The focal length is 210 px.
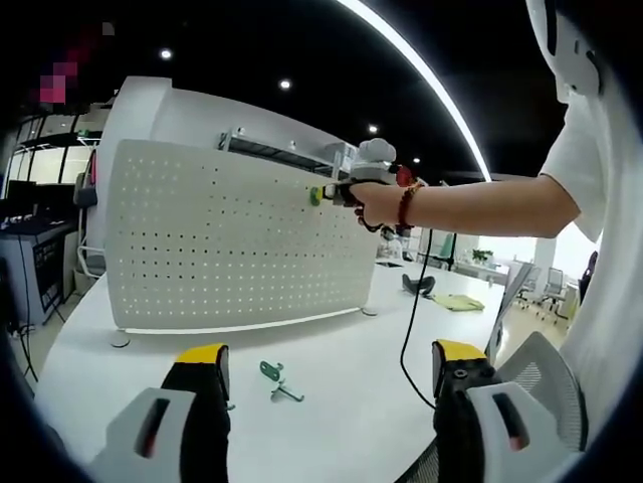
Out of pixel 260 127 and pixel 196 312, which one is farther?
pixel 260 127

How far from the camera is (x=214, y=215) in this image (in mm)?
361

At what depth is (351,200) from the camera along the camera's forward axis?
0.38m

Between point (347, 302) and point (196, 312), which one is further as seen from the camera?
point (347, 302)

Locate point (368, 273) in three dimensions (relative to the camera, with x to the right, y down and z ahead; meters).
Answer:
(0.133, 0.086, 0.676)

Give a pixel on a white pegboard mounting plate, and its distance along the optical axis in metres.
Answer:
(231, 243), 0.392 metres

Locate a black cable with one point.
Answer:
[411,322]

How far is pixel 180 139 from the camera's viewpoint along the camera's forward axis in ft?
6.37

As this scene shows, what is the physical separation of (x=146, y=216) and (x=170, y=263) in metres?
0.10

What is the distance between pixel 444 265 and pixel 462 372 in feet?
8.16

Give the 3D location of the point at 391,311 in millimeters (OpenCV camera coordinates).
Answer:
(225, 227, 697)

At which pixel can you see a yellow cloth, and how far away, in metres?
[458,301], 0.831 metres

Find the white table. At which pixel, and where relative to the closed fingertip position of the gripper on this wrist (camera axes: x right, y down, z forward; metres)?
[342,403], offset (0.026, 0.194, 0.142)

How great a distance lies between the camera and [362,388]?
305 mm

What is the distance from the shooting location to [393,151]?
31.8 cm

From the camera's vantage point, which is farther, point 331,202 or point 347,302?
point 347,302

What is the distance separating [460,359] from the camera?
0.08 metres

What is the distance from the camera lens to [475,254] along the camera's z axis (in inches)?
132.67

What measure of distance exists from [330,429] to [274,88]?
3529 mm

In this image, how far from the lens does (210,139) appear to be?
221.3 centimetres

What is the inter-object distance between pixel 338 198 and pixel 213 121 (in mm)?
2826
